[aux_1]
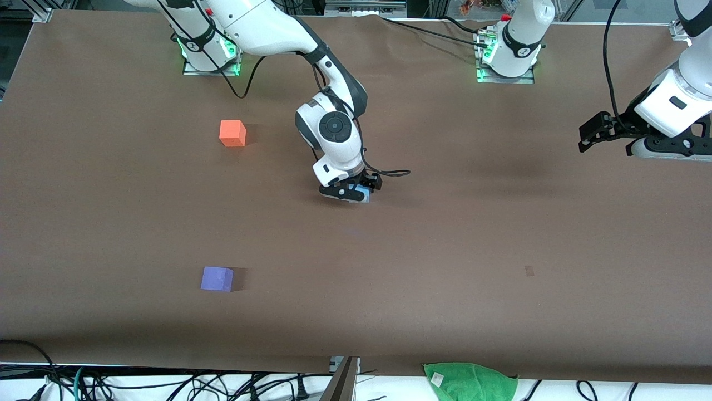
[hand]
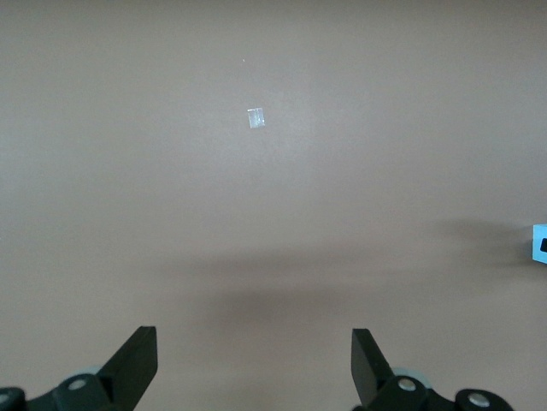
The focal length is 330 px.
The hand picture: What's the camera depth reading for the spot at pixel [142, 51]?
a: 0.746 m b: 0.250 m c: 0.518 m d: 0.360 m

c: 0.518 m

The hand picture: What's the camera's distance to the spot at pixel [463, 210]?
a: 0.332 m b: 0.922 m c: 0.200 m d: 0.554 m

d: 0.554 m

